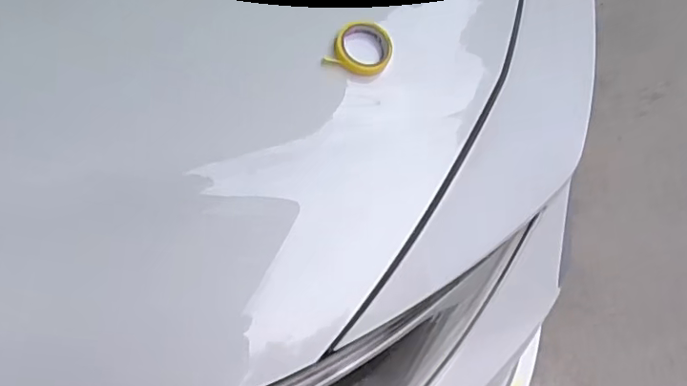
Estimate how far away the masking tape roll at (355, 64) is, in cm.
49.4
